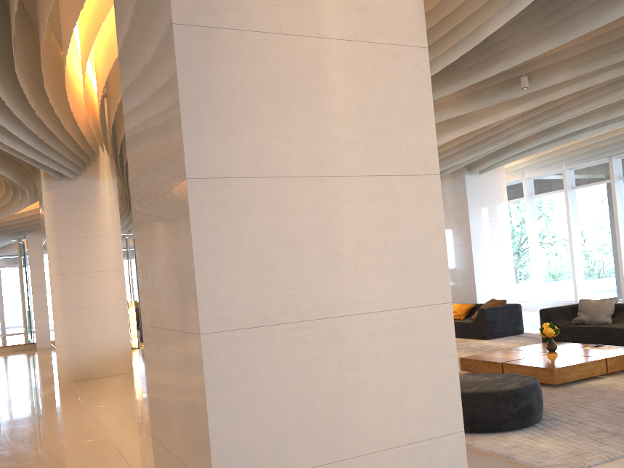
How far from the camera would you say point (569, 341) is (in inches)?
377

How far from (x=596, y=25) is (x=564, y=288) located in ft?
36.8

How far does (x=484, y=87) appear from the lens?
8.38 m

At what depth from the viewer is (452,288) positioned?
15.9 metres

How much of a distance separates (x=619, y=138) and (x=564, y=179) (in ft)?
7.94

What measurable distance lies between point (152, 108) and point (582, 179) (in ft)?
47.1

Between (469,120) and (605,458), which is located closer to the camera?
(605,458)

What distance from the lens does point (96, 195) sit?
11734 millimetres

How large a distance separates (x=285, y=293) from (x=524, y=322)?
40.5 feet

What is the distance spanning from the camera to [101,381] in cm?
1096

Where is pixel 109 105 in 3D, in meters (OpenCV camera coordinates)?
(-2.95, -1.87, 9.60)

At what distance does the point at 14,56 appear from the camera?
6587 millimetres

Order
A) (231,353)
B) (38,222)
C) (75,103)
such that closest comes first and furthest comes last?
(231,353), (75,103), (38,222)

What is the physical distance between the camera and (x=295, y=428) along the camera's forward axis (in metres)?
2.69

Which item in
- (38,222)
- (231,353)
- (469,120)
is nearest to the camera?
(231,353)

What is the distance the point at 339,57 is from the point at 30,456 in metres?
5.07

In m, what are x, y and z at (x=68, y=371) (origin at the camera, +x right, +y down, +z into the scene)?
(-4.21, 2.39, 11.23)

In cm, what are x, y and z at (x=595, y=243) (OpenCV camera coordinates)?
(676, 23, 1514)

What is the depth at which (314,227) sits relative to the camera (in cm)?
283

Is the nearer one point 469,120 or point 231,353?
point 231,353

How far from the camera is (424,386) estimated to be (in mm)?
2985

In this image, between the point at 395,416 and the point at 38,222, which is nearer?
the point at 395,416

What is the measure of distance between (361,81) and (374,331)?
1.15 m
